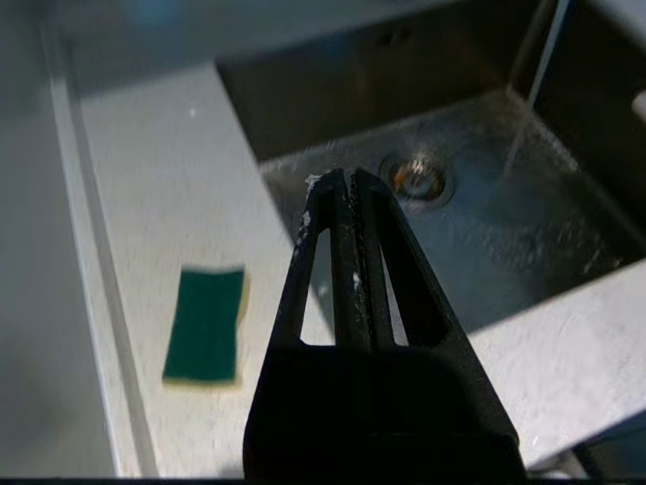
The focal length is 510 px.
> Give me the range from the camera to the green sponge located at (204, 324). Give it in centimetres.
~43.3 centimetres
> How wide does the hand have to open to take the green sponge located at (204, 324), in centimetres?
~5.5 centimetres
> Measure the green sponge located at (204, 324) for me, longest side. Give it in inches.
~4.1 inches
